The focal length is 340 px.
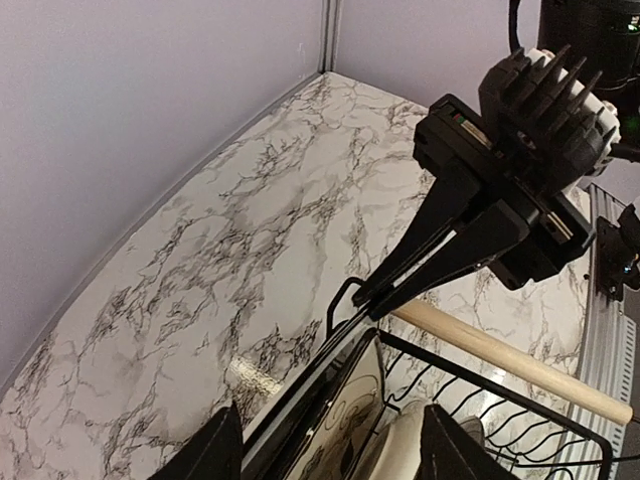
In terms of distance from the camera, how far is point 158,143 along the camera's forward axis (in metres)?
0.481

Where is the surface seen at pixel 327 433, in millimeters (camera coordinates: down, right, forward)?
(139, 5, 218)

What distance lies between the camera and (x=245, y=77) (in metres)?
0.583

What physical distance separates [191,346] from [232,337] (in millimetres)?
56

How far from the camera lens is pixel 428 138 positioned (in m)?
0.150

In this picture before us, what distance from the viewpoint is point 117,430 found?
1.061 feet

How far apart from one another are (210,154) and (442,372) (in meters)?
0.523

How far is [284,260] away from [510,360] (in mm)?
331

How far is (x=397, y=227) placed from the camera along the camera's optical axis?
51.4 centimetres

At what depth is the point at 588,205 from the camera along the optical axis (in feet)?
1.913

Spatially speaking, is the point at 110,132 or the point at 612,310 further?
the point at 612,310

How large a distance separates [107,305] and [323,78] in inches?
26.35

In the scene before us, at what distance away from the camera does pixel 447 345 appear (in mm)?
409

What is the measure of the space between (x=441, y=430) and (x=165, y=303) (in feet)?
1.407

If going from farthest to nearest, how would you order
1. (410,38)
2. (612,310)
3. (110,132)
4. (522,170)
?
(410,38) → (612,310) → (110,132) → (522,170)

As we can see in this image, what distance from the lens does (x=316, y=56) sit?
754 millimetres

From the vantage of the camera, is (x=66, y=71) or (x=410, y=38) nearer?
(x=66, y=71)

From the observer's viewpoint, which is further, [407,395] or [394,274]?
[407,395]

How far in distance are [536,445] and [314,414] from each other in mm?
379

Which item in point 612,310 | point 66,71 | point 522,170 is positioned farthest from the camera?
point 612,310

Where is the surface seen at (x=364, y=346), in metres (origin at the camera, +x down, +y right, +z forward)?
(0.060, 0.025, 0.186)

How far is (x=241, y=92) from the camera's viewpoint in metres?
0.594

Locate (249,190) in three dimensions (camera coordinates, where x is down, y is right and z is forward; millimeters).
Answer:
(-81, -116, 544)
